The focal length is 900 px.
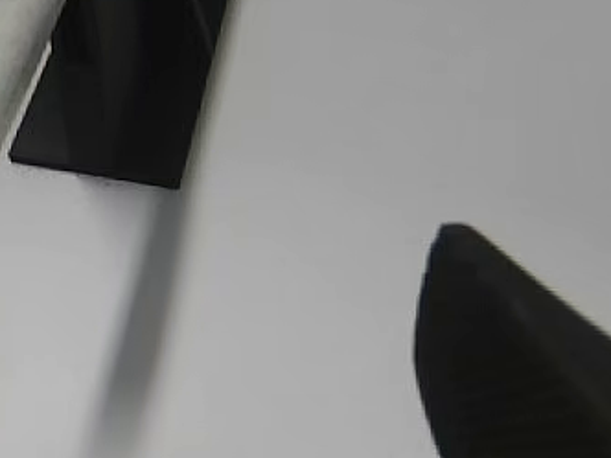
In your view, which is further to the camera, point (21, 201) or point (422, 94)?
point (422, 94)

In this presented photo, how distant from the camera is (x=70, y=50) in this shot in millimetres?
346

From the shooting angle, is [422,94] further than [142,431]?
Yes

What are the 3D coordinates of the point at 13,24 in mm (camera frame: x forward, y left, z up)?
(240, 81, 56)

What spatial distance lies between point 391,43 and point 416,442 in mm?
200

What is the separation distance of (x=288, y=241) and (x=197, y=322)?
5.3cm

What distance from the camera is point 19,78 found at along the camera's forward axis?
0.793ft

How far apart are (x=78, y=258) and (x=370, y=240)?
0.12 metres

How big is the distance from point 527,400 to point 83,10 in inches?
10.56

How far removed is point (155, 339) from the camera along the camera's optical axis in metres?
0.36

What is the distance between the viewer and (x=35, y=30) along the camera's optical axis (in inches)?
9.73

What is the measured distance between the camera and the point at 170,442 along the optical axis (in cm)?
33.8

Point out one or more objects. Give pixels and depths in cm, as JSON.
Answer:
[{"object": "knife handle", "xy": [2, 13], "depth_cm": 24.0}]

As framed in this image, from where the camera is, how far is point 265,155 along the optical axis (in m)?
0.41

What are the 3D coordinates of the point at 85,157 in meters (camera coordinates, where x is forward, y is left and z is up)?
(0.395, 0.098, 0.031)

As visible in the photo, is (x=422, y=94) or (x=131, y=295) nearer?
(x=131, y=295)

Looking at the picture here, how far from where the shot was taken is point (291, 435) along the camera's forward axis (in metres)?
0.34

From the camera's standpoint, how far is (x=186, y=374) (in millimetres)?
352
